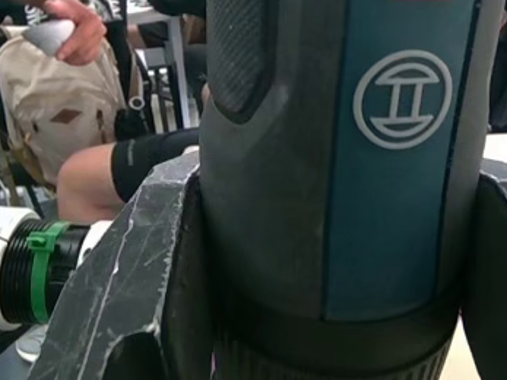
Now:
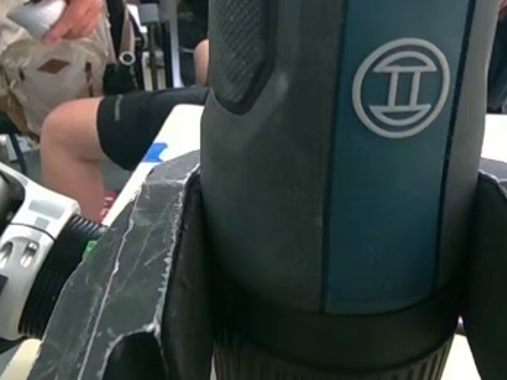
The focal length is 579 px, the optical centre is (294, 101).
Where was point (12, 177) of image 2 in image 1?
moved
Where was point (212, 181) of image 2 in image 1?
on the gripper
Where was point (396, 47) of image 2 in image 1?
moved
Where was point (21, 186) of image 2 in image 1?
moved
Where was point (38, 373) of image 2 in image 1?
on the gripper
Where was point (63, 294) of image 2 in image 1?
on the gripper
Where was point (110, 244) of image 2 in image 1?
on the gripper
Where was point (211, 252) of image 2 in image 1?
on the gripper
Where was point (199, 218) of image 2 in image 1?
on the gripper
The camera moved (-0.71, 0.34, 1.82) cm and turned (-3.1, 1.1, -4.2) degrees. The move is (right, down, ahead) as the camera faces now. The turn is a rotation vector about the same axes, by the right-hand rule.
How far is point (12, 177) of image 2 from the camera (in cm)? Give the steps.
Match in image 1: it moved, so can't triangulate
Depth by eye ≈ 25.3 cm
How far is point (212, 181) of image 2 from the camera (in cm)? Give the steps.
Match in image 1: it moves with the camera, so can't triangulate
Depth by eye ≈ 7.3 cm
